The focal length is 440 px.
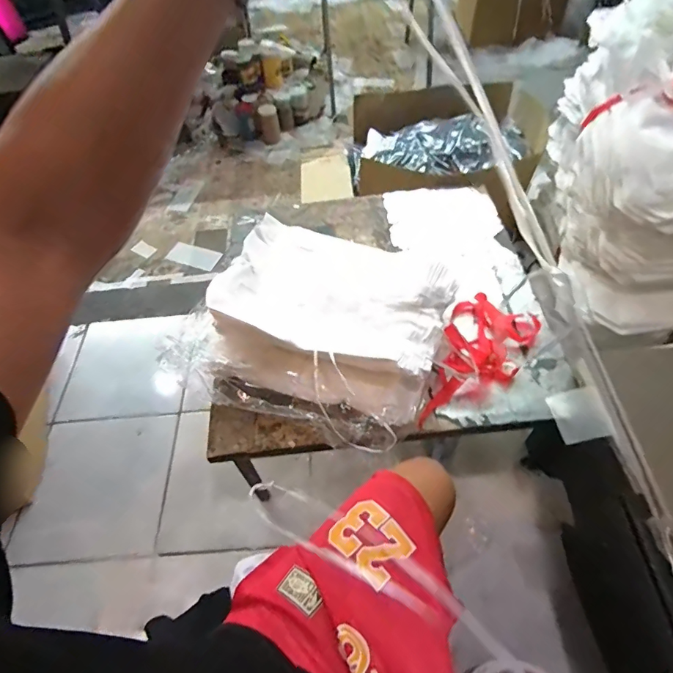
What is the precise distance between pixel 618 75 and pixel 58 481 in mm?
1712

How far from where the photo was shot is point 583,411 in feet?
2.716

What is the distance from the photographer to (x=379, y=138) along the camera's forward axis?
1530 mm

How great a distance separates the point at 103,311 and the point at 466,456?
133.5 cm

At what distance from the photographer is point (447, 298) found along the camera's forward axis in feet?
2.896

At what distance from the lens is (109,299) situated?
1.650 metres

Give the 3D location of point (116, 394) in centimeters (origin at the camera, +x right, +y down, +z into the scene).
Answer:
(-83.8, 22.2, 165.5)

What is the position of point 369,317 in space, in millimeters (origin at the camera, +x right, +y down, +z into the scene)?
(65, -37, 863)

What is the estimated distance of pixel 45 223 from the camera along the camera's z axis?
0.275 metres

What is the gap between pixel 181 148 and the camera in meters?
2.135

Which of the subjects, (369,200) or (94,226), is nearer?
(94,226)

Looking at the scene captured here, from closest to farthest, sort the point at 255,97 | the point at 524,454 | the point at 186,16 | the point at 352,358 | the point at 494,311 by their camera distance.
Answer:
the point at 186,16 < the point at 352,358 < the point at 494,311 < the point at 524,454 < the point at 255,97

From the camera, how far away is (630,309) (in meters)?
1.105

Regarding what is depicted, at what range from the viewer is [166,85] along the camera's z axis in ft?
0.969

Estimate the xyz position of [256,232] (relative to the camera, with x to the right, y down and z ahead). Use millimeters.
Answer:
(-183, -236, 990)

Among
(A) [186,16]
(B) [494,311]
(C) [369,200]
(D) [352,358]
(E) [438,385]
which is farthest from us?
(C) [369,200]

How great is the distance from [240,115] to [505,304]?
1.930m

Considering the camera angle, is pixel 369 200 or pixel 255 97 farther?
pixel 255 97

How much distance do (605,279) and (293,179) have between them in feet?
4.881

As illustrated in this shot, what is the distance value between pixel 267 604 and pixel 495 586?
762mm

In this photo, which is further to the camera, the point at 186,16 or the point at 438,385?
the point at 438,385

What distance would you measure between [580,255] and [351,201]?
0.655m

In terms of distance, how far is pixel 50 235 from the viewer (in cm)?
28.0
